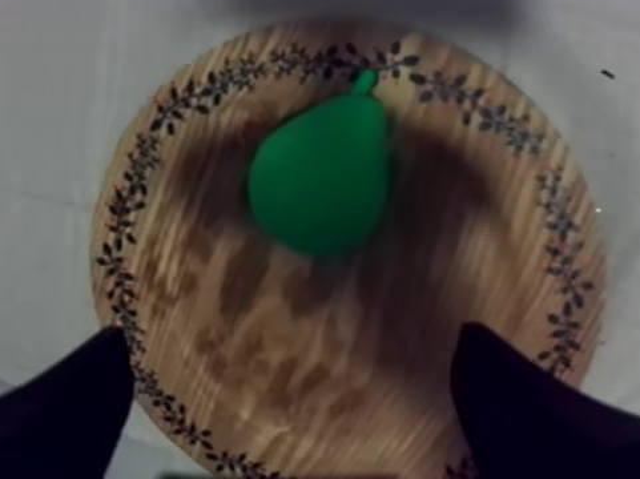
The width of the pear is 2.7 inches.
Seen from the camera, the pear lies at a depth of 9.2 inches.
